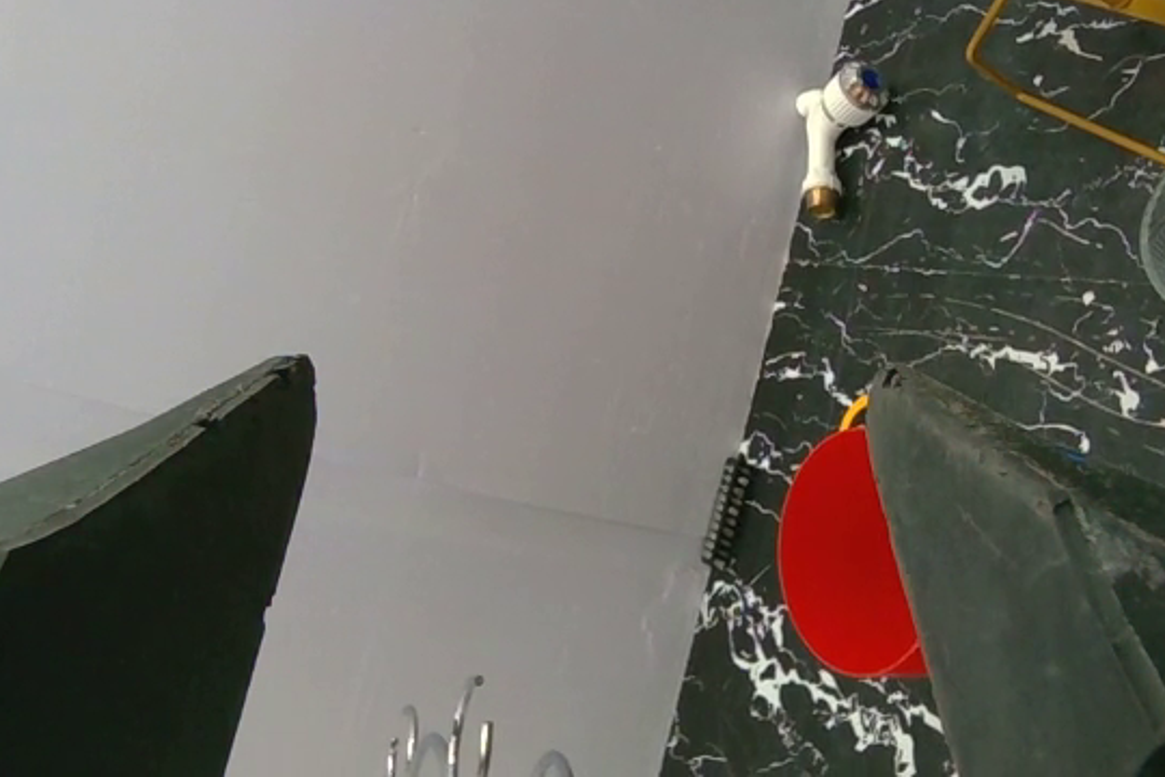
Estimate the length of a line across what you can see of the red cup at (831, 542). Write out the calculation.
Physical span ≈ 7.9 cm
Endpoints: (809, 455), (867, 676)
Apparent span = √((867 − 809)² + (676 − 455)²) = 228 px
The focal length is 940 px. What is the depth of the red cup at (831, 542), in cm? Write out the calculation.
Distance = focal length × physical span ÷ apparent span = 940 × 7.9 ÷ 228 = 32.6 cm
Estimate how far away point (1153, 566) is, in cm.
7.3
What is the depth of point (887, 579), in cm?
35.8
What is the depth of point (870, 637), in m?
0.33
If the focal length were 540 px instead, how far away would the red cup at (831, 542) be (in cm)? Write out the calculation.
Distance = focal length × physical span ÷ apparent span = 540 × 7.9 ÷ 228 = 18.7 cm
